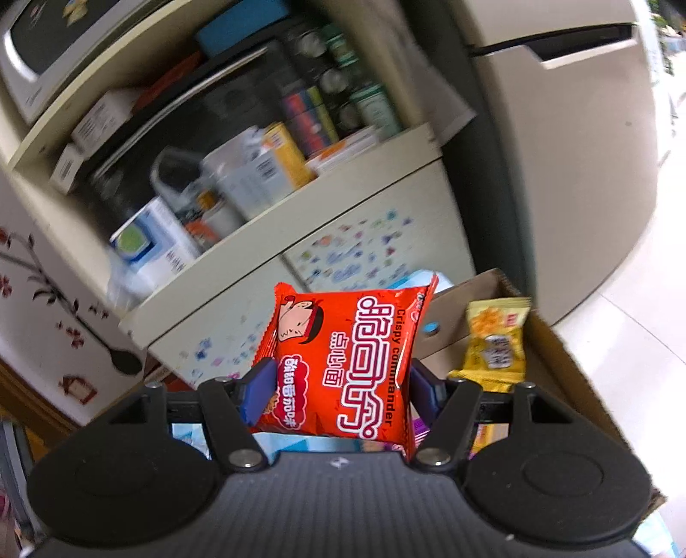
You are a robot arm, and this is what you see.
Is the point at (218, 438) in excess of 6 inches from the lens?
nope

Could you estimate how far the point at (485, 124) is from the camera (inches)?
14.6 inches

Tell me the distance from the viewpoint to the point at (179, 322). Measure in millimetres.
422 millimetres

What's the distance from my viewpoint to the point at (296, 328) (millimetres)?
139 millimetres

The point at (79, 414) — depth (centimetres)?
96.0 centimetres

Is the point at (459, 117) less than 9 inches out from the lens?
nope

